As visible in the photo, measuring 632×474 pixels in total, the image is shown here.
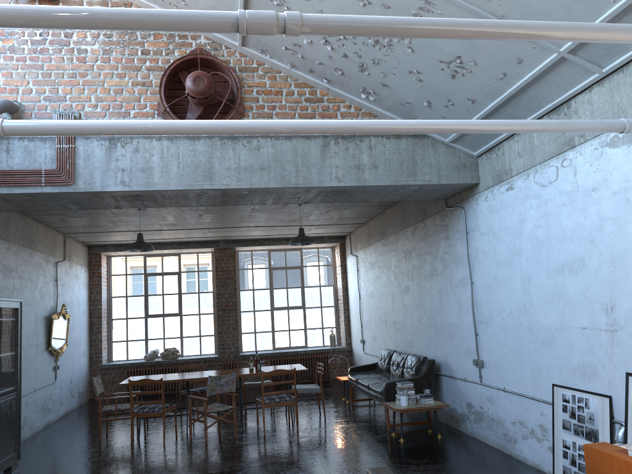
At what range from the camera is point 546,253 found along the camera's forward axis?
578 cm

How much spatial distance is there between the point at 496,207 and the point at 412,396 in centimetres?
300

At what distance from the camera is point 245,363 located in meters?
11.1

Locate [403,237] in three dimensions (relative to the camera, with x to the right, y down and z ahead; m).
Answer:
(1.65, 0.01, 10.36)

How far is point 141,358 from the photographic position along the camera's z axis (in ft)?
48.7

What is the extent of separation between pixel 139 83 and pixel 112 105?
0.42 metres

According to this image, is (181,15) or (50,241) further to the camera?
(50,241)

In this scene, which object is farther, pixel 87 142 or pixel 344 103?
pixel 344 103

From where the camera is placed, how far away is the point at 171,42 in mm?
6911

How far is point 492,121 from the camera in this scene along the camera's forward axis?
3.81m

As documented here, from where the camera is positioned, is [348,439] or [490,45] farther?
[348,439]

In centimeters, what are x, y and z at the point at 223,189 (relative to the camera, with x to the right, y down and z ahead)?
(-113, -58, 672)

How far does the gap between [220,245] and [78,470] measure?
26.6ft

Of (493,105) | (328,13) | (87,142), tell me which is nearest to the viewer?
(328,13)

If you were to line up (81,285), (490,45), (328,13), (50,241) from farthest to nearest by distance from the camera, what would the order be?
(81,285), (50,241), (328,13), (490,45)

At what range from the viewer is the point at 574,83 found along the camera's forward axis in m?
5.07

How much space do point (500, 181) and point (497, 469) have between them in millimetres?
3339

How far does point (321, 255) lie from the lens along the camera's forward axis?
1605cm

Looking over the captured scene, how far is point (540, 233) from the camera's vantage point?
5.88 metres

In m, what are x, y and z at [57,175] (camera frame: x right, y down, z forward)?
(-2.99, -0.71, 6.33)

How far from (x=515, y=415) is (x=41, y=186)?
20.3 ft

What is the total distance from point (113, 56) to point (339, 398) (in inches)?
317

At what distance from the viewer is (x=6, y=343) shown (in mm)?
7275
